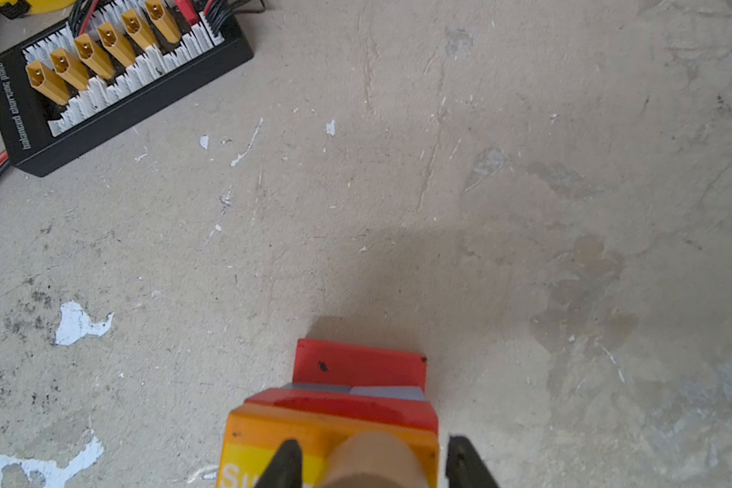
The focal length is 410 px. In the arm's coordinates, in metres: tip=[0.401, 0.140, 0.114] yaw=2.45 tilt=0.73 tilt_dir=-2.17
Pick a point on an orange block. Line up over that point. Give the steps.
Orange block: at (254, 430)
Where the gripper would land: (384, 403)
Gap right in the picture ≈ -0.031 m
Gap up in the picture ≈ 0.004 m
Picture right, in the arm's axes = (cos(yaw), sin(yaw)) = (cos(2.45), sin(2.45)) = (-0.770, 0.638)
Picture up, in the arm's axes = (-sin(yaw), cos(yaw)) = (-0.638, -0.770)
Move = gap right × picture right + gap up × picture up = -0.031 × (-0.770, 0.638) + 0.004 × (-0.638, -0.770) = (0.021, -0.023) m
Goal = tip + move = (0.401, 0.140) + (0.021, -0.023) = (0.422, 0.117) m
Length of the move = √(0.021² + (-0.023)²) = 0.031 m
Lined up before moving (within 0.02 m)? 0.031 ≥ 0.02, so no
